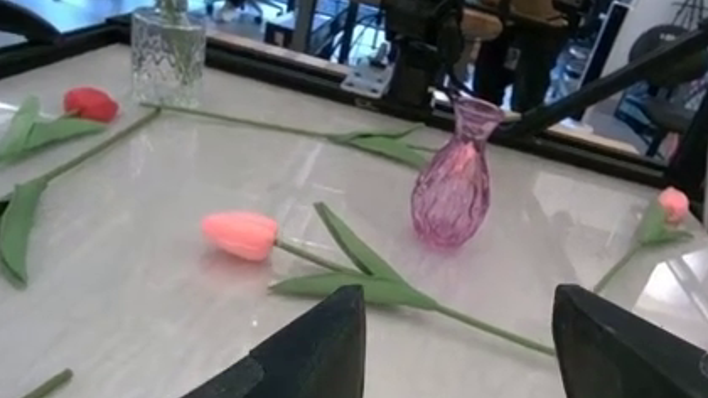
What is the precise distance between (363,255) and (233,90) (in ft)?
1.155

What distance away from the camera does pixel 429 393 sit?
28.4 centimetres

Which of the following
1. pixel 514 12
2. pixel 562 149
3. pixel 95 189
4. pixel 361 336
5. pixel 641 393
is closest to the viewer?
pixel 641 393

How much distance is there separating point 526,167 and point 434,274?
28.5 centimetres

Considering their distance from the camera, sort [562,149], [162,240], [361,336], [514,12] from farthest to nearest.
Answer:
[514,12] → [562,149] → [162,240] → [361,336]

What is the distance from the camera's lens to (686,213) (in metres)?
0.555

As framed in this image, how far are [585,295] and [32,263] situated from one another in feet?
1.024

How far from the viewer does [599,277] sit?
428mm

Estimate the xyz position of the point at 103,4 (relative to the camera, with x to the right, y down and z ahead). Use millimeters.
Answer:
(-1633, -1279, 3803)

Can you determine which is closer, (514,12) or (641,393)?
(641,393)

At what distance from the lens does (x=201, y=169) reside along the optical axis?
45.3 centimetres

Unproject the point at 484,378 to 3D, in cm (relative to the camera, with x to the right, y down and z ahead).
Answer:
(7.4, 10.2, 30.1)

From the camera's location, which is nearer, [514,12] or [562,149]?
[562,149]

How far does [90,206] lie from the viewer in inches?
14.79

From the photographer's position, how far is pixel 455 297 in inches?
14.42

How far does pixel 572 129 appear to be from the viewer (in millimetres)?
728

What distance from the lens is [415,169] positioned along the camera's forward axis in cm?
54.3

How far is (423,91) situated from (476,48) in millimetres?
1379

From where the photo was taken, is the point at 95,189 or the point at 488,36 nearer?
the point at 95,189

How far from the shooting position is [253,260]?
35.3 cm

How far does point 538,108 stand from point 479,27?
124.8cm

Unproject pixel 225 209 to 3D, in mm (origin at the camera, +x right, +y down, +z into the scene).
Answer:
(-92, 8, 408)

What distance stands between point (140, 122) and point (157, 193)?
0.122 metres
